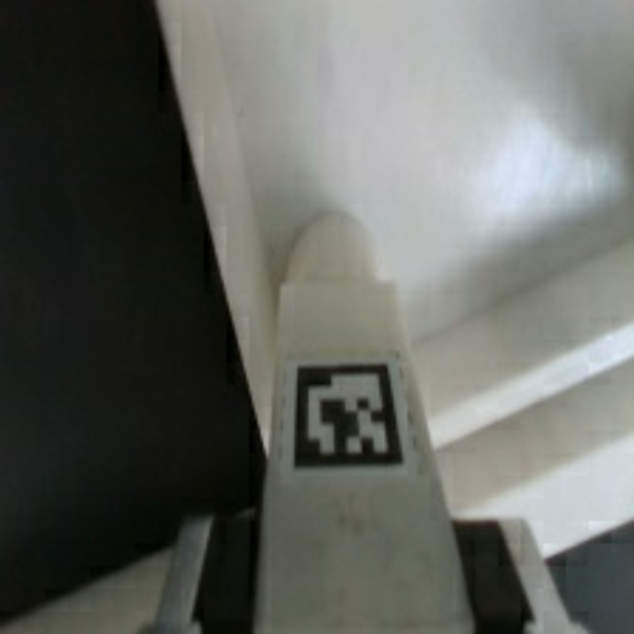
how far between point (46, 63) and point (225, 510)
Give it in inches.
About 4.0 inches.

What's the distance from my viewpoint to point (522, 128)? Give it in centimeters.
About 13.8 centimeters.

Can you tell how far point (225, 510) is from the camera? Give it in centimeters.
About 17.1 centimeters.

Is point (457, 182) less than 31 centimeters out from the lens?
Yes.

